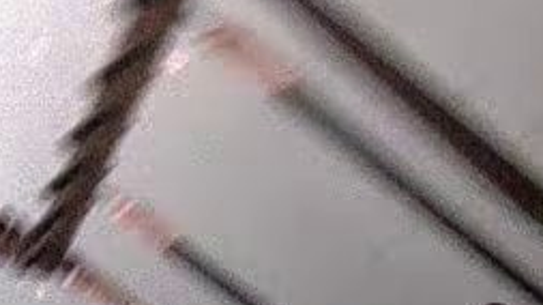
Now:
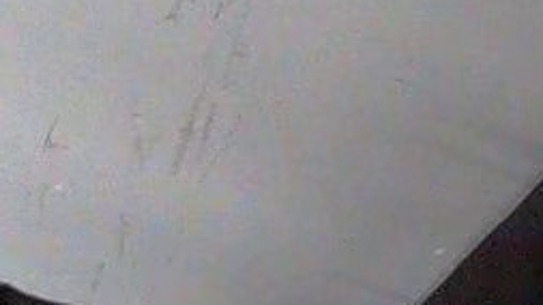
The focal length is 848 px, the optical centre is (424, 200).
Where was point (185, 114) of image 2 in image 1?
out of view
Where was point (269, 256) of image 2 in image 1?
out of view
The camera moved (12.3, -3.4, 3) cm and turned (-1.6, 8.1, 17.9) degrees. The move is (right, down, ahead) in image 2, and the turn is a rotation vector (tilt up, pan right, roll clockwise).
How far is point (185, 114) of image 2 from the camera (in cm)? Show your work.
Same point in image 1: out of view, so can't triangulate
Estimated depth ≈ 39.6 cm
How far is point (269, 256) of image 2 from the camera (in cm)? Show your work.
Same point in image 1: out of view, so can't triangulate
Estimated depth ≈ 48.1 cm
